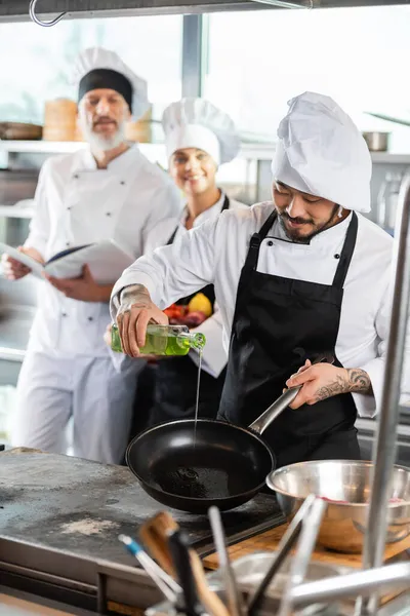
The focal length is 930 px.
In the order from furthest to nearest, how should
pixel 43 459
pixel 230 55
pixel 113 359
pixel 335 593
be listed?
pixel 230 55 > pixel 113 359 > pixel 43 459 > pixel 335 593

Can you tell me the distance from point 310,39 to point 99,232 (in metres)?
1.45

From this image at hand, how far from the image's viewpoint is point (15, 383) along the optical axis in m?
4.80

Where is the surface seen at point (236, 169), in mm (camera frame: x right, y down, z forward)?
(156, -689, 4664)

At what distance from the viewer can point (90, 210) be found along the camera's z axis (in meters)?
3.95

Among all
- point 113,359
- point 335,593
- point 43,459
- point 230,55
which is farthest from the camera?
point 230,55

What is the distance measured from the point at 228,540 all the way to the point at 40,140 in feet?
11.5

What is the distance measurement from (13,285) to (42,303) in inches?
49.2

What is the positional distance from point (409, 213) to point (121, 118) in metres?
3.02

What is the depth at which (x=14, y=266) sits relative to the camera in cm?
383

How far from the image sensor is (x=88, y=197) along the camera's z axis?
3947 millimetres

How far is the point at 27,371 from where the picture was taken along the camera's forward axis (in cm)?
391

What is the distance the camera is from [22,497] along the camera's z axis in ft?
6.73

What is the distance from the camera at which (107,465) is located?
2324 mm

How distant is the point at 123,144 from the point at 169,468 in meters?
2.28

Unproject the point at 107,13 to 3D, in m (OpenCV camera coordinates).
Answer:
(-0.22, -0.65, 2.07)

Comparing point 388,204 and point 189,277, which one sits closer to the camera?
point 189,277

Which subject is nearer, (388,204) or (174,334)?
(174,334)

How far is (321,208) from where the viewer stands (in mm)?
2422

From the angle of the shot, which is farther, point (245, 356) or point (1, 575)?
point (245, 356)

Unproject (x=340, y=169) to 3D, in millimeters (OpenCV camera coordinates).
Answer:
(336, -341, 2311)

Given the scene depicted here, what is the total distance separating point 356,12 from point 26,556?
11.0ft

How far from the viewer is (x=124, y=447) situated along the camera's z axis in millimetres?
3930
